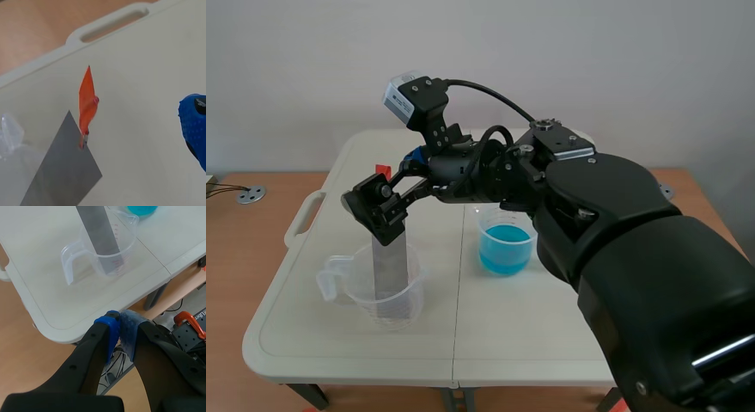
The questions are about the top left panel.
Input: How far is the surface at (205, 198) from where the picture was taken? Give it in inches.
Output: 9.4
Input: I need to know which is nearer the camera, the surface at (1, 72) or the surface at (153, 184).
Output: surface at (153, 184)
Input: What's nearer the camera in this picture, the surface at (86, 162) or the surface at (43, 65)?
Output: surface at (86, 162)
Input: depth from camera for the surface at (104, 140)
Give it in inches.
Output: 10.9
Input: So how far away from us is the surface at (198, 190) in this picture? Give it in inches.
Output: 9.5
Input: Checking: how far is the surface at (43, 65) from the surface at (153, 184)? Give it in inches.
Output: 7.5
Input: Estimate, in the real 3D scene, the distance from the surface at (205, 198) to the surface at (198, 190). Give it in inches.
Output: 0.3
